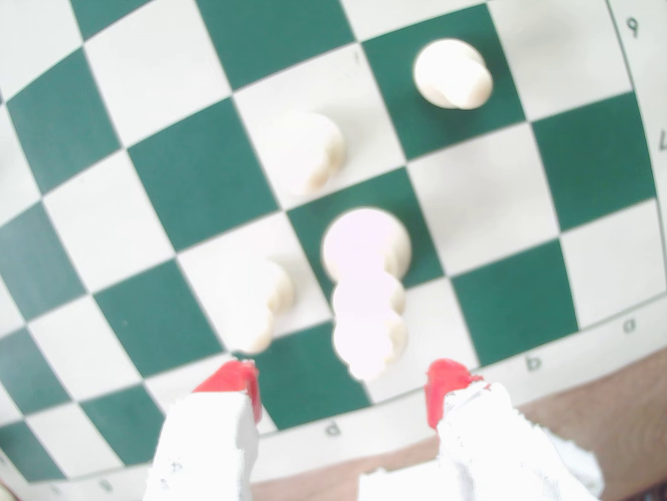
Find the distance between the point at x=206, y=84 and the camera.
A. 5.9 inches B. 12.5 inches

A.

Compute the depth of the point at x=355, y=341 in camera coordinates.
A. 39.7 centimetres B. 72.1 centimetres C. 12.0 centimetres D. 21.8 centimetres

C.

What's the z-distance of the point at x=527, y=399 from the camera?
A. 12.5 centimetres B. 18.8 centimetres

B.

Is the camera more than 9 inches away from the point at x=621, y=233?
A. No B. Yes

A.

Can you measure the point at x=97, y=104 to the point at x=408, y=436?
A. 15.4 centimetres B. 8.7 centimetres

A.

